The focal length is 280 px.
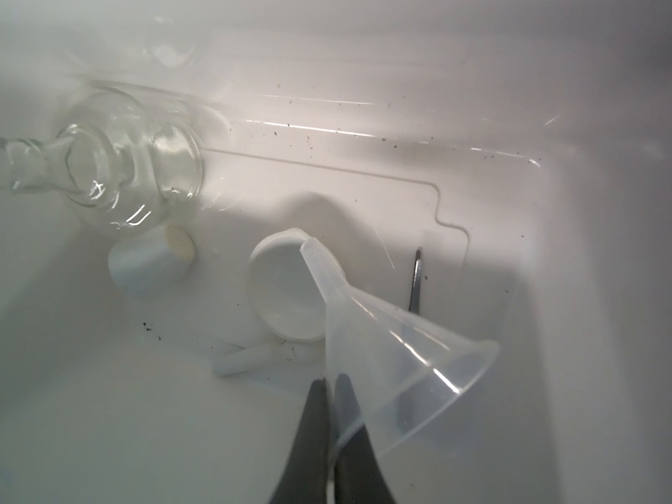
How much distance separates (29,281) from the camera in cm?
17.2

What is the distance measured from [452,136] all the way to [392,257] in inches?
2.75

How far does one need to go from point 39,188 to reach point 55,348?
0.12 meters

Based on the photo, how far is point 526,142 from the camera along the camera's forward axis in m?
0.14

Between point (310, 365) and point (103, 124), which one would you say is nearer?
point (103, 124)

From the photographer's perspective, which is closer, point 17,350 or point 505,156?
point 505,156

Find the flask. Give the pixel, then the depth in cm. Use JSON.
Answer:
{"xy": [128, 161], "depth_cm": 14.7}

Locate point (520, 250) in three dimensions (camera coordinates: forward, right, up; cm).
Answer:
(15.5, 9.8, 0.1)

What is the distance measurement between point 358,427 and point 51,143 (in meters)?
0.18

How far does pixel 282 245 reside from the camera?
16.9cm

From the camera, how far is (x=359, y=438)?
71 millimetres

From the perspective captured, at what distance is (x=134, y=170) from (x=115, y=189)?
1.3 centimetres

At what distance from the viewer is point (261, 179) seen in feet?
0.59

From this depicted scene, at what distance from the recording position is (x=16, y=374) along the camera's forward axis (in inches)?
6.86

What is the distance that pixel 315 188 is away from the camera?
6.81 inches

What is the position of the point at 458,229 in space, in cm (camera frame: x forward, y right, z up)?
(16.0, 6.7, 1.2)

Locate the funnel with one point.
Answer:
(398, 348)

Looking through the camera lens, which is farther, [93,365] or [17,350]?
[93,365]

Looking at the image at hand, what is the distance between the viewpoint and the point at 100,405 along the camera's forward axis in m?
0.20
